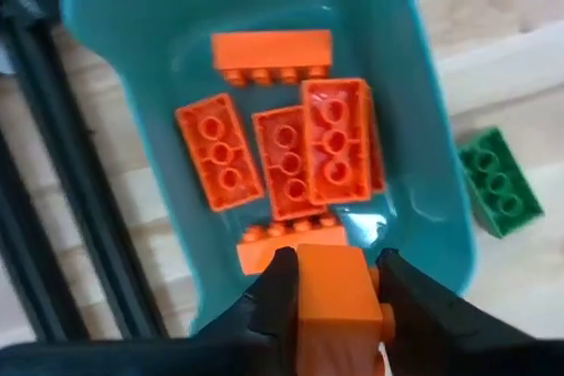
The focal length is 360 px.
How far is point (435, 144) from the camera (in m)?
0.172
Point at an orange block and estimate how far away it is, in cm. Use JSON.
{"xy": [208, 120], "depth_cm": 21.2}
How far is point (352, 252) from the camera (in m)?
0.102
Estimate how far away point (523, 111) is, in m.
0.236
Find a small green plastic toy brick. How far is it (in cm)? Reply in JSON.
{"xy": [506, 204], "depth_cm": 22.5}
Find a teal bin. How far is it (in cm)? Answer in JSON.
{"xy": [148, 34], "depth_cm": 19.6}
